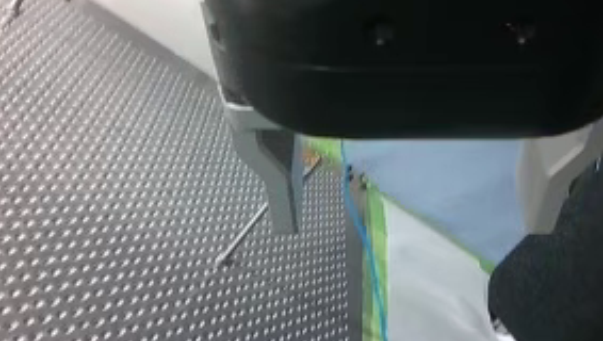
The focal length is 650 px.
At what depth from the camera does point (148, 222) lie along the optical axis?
70.8cm

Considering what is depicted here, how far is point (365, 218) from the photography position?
102.1 cm

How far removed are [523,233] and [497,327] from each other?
32.3cm

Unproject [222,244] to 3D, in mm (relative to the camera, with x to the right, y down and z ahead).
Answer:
(-90, 85, 755)

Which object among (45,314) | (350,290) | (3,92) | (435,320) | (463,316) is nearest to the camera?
(45,314)

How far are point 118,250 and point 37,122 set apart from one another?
7.00 inches

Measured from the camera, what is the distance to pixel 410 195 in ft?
4.197

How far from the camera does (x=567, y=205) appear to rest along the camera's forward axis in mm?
1049

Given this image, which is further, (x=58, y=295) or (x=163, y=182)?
(x=163, y=182)

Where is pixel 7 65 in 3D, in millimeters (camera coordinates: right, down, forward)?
(-327, -117, 765)

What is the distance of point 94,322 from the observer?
0.576 m

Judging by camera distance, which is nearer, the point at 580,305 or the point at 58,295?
the point at 58,295

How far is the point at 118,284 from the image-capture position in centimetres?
62.0

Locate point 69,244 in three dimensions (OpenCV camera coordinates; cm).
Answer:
(-21.5, 6.9, 62.4)

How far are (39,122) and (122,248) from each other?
17.7 cm

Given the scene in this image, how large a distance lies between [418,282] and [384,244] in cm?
8.0

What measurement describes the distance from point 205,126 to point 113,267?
33.3 cm

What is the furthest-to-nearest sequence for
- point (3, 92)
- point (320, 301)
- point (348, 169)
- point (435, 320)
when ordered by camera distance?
point (348, 169) → point (435, 320) → point (320, 301) → point (3, 92)

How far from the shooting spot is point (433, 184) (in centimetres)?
131.6

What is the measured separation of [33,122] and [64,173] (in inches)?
2.98

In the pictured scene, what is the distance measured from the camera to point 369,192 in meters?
1.102

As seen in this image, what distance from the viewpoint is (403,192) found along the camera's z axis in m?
1.277

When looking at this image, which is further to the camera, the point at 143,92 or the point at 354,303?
the point at 143,92
